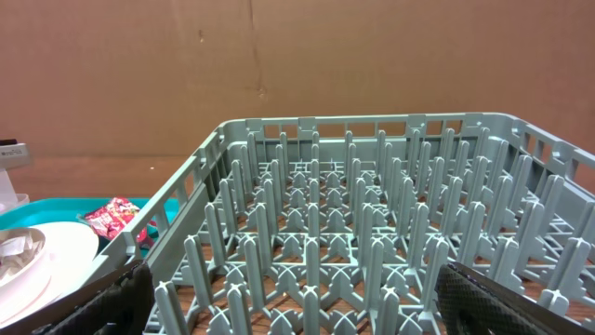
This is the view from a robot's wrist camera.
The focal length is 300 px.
Question: Which side should I shove the shiny red snack wrapper seen at 108,219 from, right or left, so it slides out of the frame across the more distant side edge? Format: JSON
Answer: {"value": "left"}

Question: If an object at the centre and the shiny red snack wrapper seen at 108,219 were listed from right to left, would the shiny red snack wrapper seen at 108,219 be listed after or before the centre object? Format: JSON
Answer: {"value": "after"}

